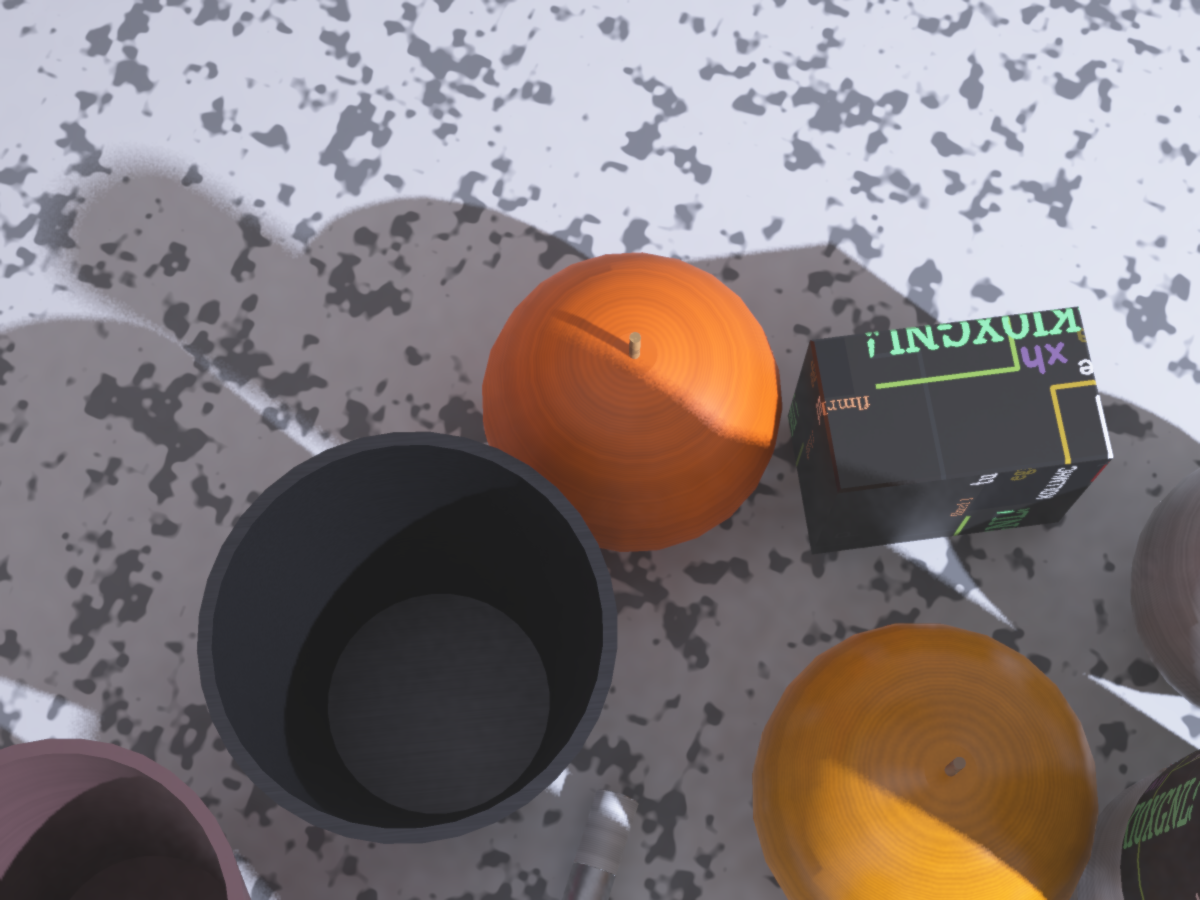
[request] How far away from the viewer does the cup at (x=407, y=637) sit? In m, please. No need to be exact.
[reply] 0.47 m
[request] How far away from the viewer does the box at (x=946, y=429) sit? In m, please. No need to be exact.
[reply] 0.43 m
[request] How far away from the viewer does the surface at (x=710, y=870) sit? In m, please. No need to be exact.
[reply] 0.46 m
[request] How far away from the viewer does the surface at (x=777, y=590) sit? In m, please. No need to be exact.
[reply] 0.48 m
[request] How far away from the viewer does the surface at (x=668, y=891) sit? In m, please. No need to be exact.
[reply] 0.45 m
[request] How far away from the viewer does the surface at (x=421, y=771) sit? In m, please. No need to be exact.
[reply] 0.46 m
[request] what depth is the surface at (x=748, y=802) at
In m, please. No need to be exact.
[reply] 0.46 m
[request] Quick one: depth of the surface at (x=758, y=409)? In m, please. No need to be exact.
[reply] 0.44 m
